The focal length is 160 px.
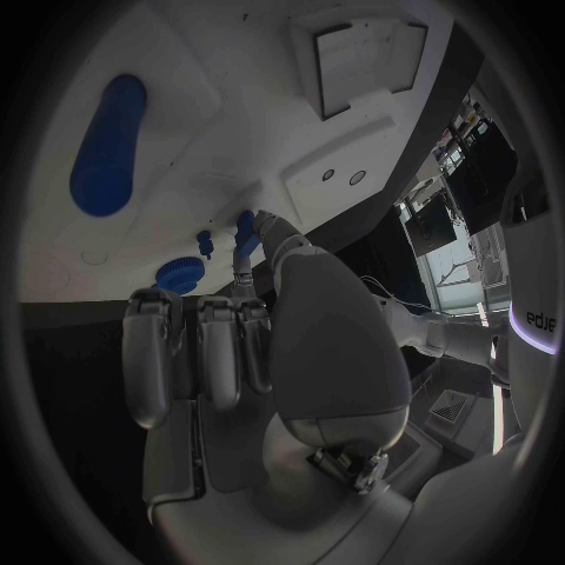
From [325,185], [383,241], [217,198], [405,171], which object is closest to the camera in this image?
[217,198]

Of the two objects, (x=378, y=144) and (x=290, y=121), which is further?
(x=378, y=144)

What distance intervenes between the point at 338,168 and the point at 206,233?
0.14 meters

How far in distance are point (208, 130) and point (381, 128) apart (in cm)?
14.0

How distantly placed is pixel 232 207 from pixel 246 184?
0.068ft

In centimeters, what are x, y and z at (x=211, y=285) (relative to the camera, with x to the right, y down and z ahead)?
(-12.8, 0.6, 28.1)

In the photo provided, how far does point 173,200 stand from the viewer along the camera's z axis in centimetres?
9.0

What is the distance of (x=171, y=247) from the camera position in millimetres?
131

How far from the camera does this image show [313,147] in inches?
4.22

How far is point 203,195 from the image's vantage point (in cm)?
10.2

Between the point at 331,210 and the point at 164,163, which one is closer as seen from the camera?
the point at 164,163

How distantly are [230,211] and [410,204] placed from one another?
1.68 m

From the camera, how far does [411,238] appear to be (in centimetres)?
128.0

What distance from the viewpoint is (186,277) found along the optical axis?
16.5 centimetres

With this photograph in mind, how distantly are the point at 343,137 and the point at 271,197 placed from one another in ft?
0.25

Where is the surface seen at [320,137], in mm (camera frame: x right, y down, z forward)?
(32, -89, 99)

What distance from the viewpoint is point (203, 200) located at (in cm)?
10.6

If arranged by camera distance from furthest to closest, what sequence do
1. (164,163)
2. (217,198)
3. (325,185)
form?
1. (325,185)
2. (217,198)
3. (164,163)

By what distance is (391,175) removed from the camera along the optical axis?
0.20m

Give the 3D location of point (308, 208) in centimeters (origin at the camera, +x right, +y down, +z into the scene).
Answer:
(3.7, -7.2, 18.4)

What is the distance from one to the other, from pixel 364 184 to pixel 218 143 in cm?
18.9

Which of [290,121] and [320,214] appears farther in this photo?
[320,214]

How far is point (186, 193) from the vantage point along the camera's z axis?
92mm
